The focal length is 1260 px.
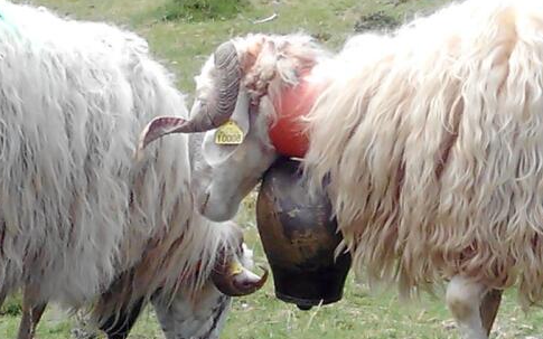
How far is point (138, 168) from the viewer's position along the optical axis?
196 inches

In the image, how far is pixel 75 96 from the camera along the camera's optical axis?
4674 millimetres

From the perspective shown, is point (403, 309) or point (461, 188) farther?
point (403, 309)

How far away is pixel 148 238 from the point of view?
528 centimetres

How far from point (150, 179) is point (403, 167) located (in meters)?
1.40

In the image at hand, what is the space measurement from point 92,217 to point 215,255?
0.88 meters

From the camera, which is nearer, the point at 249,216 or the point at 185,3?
the point at 249,216

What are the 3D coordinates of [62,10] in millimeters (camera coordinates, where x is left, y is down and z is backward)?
(2349, -1784, -14149)

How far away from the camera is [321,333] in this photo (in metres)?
5.86

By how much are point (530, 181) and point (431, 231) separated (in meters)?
0.36

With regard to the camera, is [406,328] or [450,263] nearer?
[450,263]

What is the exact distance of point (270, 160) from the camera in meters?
4.41

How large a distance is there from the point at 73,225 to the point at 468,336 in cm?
162

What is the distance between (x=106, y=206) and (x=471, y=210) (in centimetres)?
161

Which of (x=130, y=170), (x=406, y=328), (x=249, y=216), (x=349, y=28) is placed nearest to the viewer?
(x=130, y=170)

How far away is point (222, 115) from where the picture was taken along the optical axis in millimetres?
4240

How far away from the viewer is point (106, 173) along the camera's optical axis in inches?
188

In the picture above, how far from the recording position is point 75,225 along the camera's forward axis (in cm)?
477

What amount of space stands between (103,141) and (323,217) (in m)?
0.97

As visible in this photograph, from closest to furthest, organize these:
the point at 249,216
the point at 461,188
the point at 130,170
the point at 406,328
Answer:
the point at 461,188 → the point at 130,170 → the point at 406,328 → the point at 249,216

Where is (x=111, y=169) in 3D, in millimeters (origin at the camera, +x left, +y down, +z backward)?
(610, 0, -4807)

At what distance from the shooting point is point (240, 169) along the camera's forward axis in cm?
440

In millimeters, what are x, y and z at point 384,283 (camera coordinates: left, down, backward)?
(-383, 386, -4256)
